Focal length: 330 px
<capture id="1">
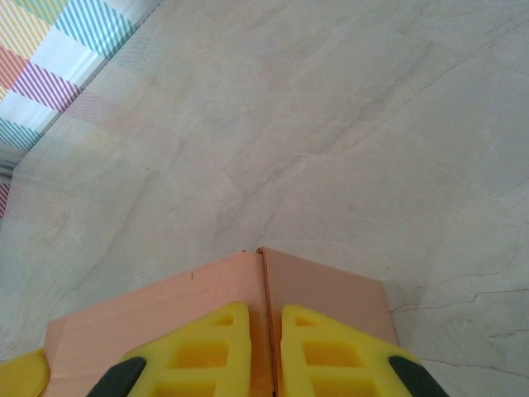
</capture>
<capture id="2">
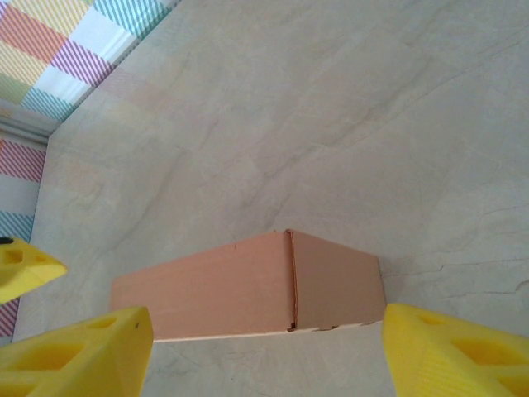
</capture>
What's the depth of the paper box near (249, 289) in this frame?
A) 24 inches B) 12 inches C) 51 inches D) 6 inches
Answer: D
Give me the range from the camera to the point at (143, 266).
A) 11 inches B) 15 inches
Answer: B
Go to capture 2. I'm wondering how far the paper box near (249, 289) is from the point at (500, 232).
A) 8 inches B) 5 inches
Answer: B
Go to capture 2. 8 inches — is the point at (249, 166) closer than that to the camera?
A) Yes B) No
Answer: B
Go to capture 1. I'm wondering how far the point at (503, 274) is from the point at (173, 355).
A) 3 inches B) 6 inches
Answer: B
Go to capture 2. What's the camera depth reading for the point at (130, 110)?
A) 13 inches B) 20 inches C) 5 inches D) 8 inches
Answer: B
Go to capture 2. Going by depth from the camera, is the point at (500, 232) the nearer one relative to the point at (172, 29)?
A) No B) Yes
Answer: B
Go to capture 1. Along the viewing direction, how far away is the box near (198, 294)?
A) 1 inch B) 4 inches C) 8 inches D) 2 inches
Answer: B
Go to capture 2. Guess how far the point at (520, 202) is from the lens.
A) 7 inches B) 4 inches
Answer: A
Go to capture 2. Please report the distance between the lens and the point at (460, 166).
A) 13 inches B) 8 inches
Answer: B
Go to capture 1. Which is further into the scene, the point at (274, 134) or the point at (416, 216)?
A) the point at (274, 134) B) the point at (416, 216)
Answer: A
